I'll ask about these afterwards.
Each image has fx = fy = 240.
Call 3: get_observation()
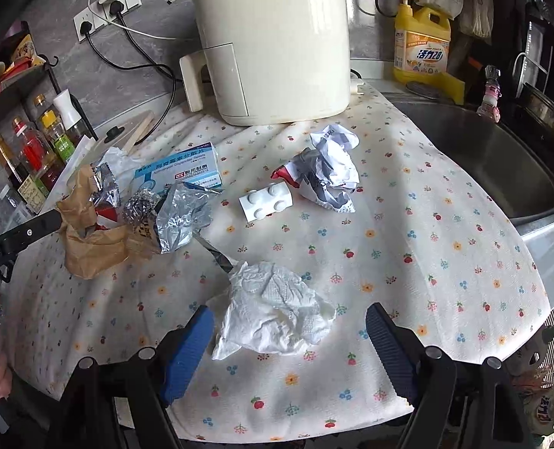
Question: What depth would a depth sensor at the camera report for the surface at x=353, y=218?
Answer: 19.4 cm

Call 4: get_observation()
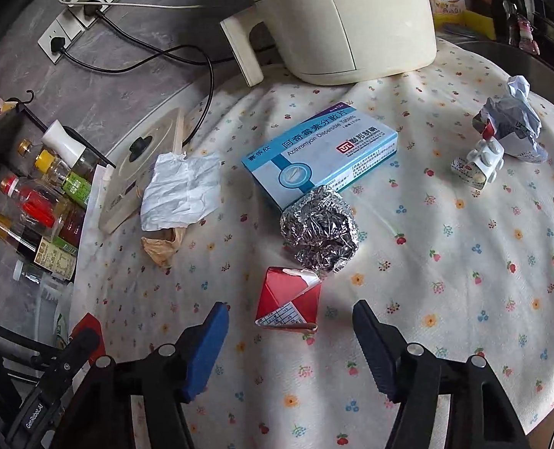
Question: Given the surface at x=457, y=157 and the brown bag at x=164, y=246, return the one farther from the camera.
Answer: the brown bag at x=164, y=246

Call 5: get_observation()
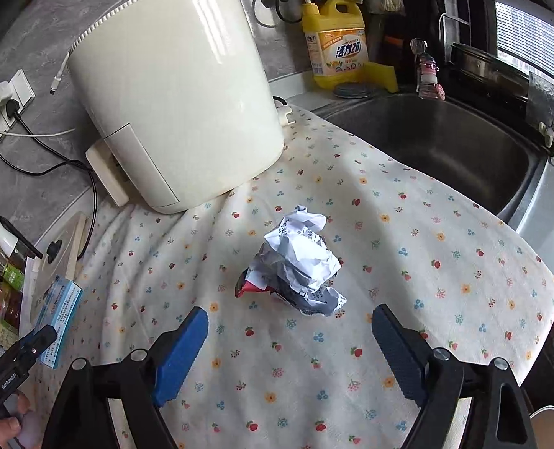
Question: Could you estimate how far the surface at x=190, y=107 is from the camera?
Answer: 19.1 cm

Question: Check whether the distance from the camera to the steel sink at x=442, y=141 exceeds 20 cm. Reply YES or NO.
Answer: YES

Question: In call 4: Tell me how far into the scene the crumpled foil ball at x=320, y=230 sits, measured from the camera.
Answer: 11.8 cm

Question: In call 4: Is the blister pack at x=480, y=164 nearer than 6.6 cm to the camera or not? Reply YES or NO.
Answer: NO

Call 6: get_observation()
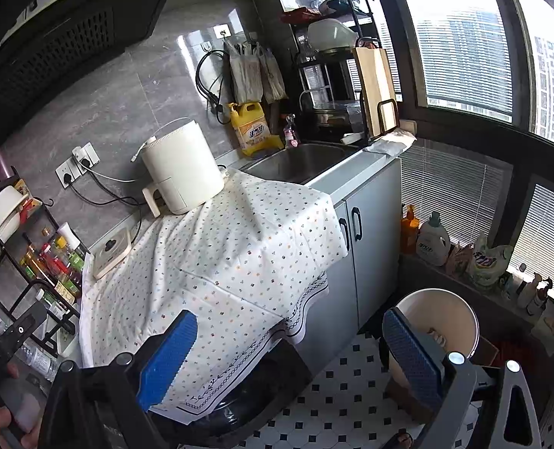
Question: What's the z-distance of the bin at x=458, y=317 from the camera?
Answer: 44.6 cm

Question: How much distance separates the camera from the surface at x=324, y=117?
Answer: 82.1 cm

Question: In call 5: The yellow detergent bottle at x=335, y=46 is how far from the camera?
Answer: 36.8 cm

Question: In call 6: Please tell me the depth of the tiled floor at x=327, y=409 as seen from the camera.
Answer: 84.7 cm

